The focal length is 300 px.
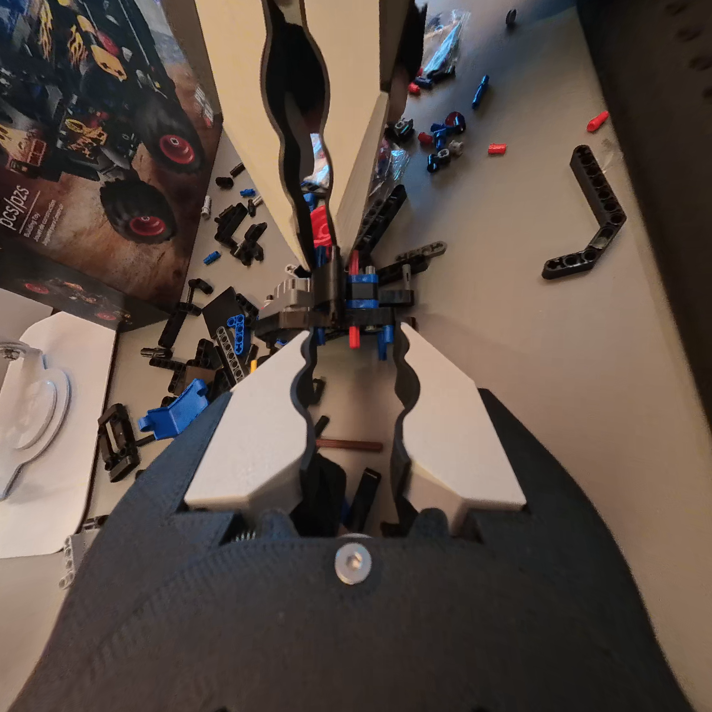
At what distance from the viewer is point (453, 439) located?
76 millimetres

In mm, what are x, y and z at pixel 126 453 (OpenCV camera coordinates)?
(-166, 71, 216)

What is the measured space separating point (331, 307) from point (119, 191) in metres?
0.21

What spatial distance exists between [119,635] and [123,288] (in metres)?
0.24

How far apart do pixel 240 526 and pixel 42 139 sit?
10.32 inches

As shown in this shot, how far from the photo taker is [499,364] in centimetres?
15.2

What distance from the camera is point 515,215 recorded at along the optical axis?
0.568 ft

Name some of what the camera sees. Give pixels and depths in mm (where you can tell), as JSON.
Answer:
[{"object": "grey table", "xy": [483, 380]}, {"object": "bent black beam", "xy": [607, 203], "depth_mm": 150}]

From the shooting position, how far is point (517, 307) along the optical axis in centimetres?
15.7

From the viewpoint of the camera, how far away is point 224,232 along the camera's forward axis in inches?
10.01

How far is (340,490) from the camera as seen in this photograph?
0.15 meters

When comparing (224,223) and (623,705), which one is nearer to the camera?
(623,705)

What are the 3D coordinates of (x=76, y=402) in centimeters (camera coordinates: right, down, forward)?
(-24.5, 4.1, 26.2)

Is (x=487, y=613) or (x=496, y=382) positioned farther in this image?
(x=496, y=382)

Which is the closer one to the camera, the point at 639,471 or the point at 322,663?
the point at 322,663

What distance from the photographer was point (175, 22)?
0.11 metres

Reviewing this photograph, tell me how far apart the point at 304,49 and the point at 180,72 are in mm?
246

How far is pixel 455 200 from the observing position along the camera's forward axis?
0.19 meters
